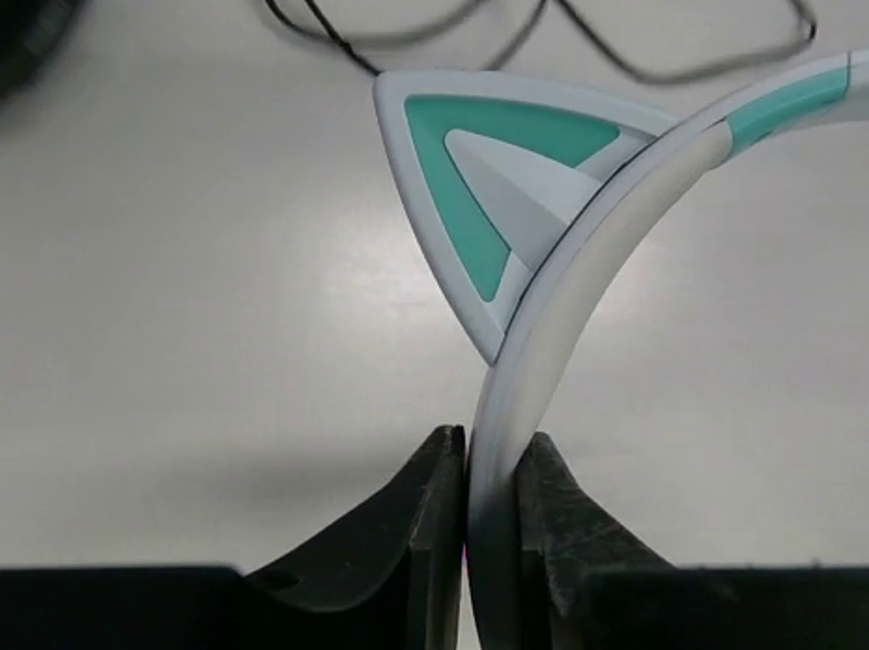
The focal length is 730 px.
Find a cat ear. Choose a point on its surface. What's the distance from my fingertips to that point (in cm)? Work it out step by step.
Where the fingertips would meet: at (492, 443), depth ≈ 14.9 cm
Cat ear: at (498, 155), depth ≈ 12.6 cm
Forward = object depth − fingertip depth = 12.6 − 14.9 = -2.3 cm
Right of the fingertips ≈ 0.2 cm
Down from the fingertips ≈ -5.2 cm
Total distance = √(forward² + right² + down²) = √((-2.3)² + 0.2² + (-5.2)²) = 5.7 cm
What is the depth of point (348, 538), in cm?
9.0
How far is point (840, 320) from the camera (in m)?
0.399
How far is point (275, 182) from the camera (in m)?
0.311
